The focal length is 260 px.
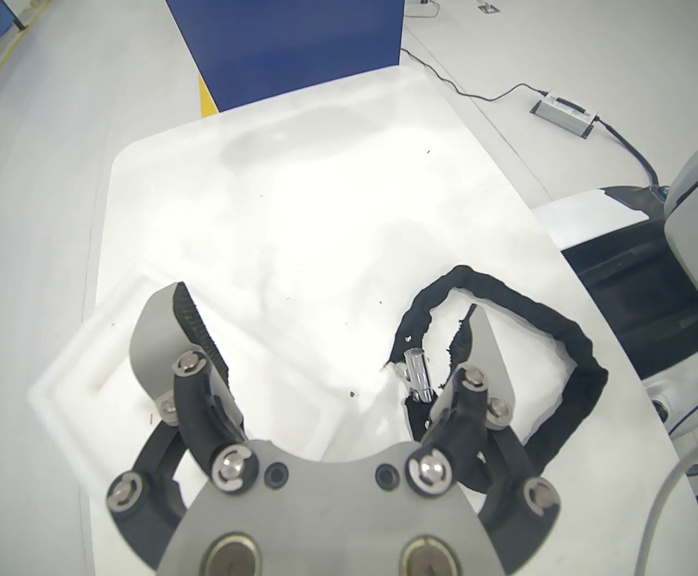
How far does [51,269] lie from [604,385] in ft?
5.984

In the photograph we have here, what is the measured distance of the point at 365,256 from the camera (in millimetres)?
332

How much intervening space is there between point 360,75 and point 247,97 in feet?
0.772

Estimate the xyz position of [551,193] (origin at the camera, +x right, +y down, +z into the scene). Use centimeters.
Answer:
(92.7, -42.4, 106.3)

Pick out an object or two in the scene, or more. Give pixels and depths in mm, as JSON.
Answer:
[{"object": "tray", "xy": [80, 376], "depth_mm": 273}, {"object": "shiny metal tube", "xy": [417, 373], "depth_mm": 244}]

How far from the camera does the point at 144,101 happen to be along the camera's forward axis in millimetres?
1533

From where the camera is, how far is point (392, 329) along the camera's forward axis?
292 millimetres

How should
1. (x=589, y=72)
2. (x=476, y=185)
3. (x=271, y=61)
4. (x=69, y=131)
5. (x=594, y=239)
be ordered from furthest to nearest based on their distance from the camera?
1. (x=69, y=131)
2. (x=589, y=72)
3. (x=594, y=239)
4. (x=271, y=61)
5. (x=476, y=185)

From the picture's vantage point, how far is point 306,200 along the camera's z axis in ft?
1.236

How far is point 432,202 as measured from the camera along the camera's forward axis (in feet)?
1.156

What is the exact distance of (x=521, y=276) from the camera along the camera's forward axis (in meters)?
0.299

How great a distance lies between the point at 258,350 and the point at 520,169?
1.390 m

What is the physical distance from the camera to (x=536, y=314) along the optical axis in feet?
0.860

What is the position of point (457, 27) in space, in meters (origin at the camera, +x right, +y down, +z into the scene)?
(0.814, -1.752, 1.582)

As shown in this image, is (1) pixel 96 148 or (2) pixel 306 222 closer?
(2) pixel 306 222

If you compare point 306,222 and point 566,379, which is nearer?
point 566,379

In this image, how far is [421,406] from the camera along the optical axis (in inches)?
9.27

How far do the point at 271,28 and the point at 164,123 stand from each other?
1.404 metres
